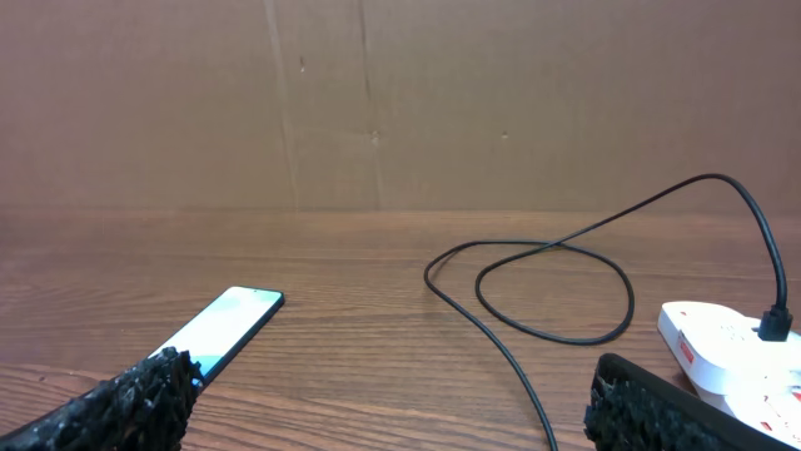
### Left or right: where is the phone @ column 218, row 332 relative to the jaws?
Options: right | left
left

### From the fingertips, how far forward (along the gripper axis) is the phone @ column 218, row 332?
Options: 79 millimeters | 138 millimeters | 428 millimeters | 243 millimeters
243 millimeters

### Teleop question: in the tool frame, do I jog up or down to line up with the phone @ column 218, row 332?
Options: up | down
down

